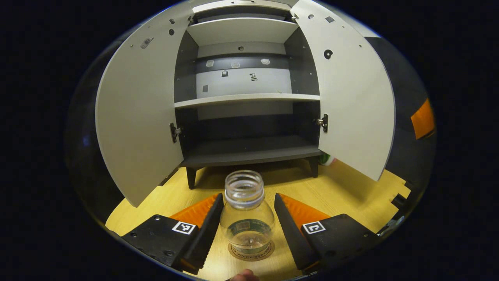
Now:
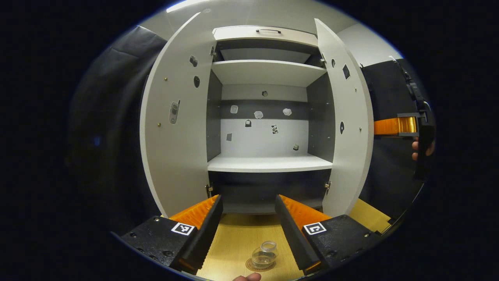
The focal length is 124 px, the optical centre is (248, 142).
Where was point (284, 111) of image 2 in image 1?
[262, 60]
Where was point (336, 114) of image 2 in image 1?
[313, 53]
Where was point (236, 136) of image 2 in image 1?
[212, 86]
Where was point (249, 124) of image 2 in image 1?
[226, 74]
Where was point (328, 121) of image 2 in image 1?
[307, 60]
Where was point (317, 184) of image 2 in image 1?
[307, 128]
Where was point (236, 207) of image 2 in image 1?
[212, 156]
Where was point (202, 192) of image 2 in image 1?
[166, 130]
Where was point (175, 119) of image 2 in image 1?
[147, 47]
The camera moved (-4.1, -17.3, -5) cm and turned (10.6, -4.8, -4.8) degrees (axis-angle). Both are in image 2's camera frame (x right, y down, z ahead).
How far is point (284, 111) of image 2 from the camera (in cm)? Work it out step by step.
Match in image 1: (262, 60)
Lens distortion: too large to triangulate
Depth by eye ≈ 63.7 cm
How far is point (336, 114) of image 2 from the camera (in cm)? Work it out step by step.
Match in image 1: (313, 53)
Lens distortion: too large to triangulate
Depth by eye ≈ 36.1 cm
